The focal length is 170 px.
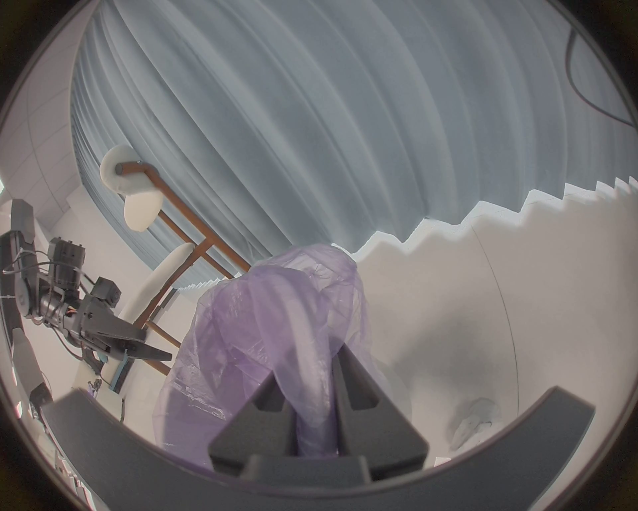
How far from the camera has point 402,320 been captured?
1.286 feet

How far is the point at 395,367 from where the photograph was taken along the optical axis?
32.2 centimetres

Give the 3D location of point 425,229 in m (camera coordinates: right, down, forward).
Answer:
(0.376, -0.096, 0.543)

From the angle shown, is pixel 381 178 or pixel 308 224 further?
pixel 308 224

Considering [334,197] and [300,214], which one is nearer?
[334,197]

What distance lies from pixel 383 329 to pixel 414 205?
38.9 centimetres

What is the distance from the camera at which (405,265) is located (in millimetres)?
502

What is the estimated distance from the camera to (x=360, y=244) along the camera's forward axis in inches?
25.34

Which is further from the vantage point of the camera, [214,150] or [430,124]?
[214,150]

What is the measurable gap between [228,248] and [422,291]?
0.58 m

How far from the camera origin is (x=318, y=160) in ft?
1.56

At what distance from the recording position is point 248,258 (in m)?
0.94

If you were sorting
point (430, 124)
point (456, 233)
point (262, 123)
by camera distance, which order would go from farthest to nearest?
point (456, 233), point (262, 123), point (430, 124)

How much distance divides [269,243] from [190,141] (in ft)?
1.79

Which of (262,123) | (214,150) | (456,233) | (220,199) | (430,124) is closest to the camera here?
(430,124)

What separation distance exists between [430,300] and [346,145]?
47.2 cm

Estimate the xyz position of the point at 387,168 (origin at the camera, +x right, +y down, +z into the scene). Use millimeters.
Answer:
(185, -232, 409)

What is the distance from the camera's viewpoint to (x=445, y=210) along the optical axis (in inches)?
17.18

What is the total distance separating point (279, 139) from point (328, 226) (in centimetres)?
35.6

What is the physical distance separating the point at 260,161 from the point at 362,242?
1.565 ft

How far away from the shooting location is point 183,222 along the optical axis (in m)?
0.86

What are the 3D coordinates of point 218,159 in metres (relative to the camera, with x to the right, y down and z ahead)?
(-0.382, -0.371, 0.548)

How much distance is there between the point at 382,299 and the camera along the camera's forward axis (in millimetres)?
468
